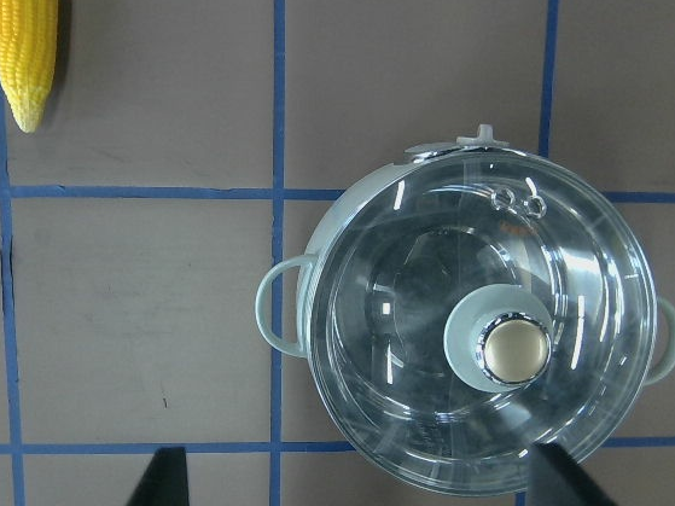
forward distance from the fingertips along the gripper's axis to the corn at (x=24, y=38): 30 cm
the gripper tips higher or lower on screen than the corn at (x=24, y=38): Lower
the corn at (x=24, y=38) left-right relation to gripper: Left
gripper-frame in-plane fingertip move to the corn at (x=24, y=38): Left: 24 cm / up: 20 cm
